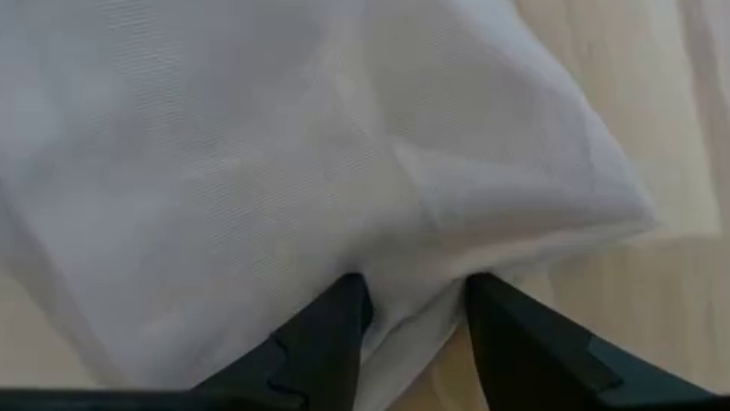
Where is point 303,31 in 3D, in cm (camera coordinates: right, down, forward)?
(-1.5, -4.3, 11.9)

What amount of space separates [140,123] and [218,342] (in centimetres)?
5.5

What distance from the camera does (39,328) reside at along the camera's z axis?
0.11 meters

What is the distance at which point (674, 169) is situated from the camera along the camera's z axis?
125mm

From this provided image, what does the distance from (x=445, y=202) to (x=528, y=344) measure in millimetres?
46

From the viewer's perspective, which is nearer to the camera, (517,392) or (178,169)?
(517,392)

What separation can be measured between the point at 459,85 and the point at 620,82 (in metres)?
0.05

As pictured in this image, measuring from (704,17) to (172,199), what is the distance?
15.0 cm

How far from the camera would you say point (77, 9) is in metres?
0.12

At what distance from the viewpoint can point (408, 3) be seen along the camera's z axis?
121mm

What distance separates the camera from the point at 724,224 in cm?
12.3

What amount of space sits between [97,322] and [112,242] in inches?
0.73

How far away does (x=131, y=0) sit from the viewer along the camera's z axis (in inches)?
4.75

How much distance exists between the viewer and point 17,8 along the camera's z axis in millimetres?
120

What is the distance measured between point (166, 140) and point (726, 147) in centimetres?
14.5

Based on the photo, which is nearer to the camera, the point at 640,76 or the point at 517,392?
the point at 517,392

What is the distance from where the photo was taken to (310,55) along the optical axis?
119mm

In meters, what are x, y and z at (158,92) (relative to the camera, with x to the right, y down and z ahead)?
(-0.050, -0.027, 0.117)

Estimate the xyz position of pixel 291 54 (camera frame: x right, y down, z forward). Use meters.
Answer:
(-0.018, -0.037, 0.119)

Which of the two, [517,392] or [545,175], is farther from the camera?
[545,175]

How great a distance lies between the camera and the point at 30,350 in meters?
0.11
